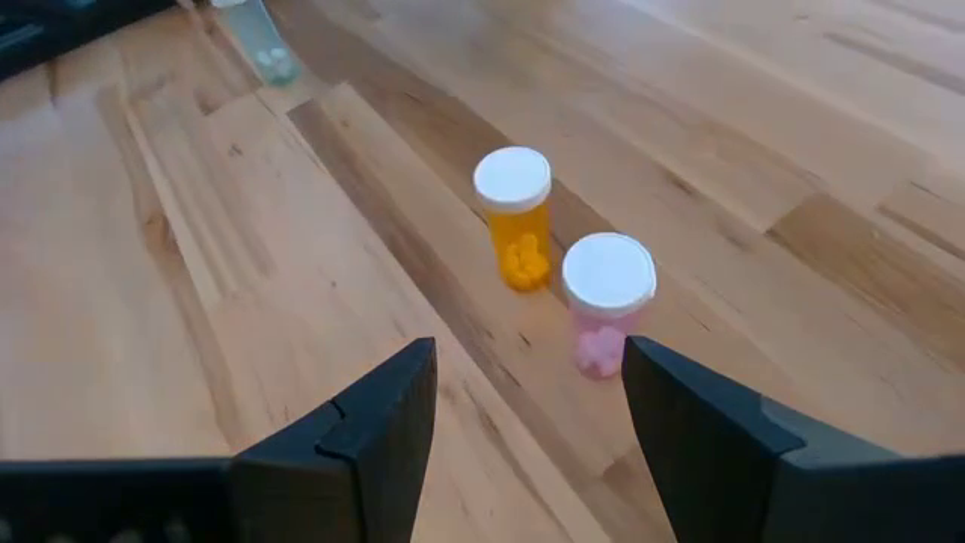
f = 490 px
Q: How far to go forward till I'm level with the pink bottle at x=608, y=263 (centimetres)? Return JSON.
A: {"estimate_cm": 4.2}
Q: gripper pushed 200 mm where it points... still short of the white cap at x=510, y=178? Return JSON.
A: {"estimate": false}
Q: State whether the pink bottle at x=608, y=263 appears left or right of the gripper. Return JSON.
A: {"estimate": "right"}
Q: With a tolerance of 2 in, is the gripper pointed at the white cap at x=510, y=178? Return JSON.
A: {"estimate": true}
